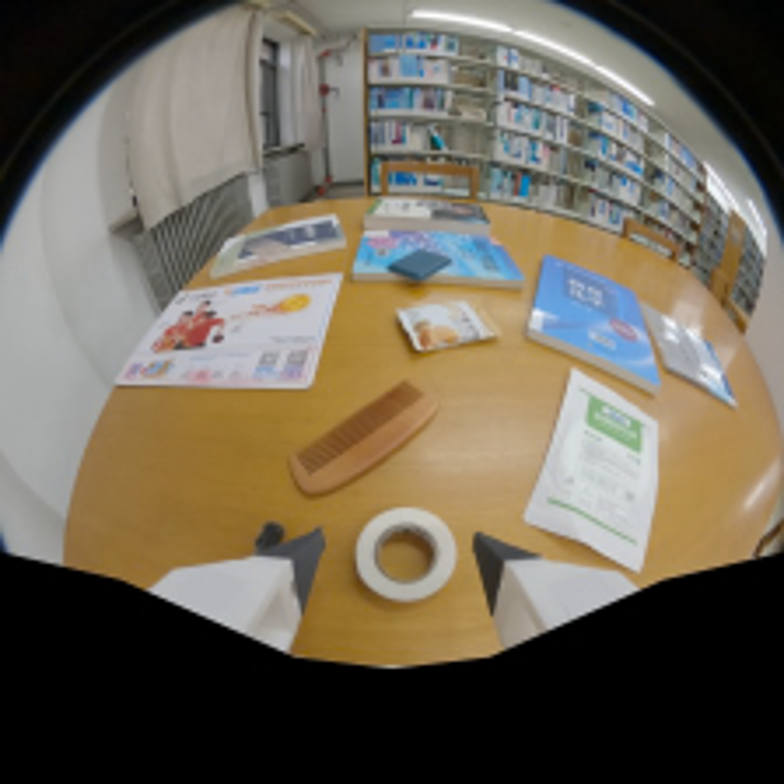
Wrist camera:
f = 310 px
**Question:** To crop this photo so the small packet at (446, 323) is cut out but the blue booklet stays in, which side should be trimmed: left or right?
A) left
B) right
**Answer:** A

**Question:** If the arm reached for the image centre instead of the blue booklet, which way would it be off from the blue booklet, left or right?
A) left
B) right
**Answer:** A

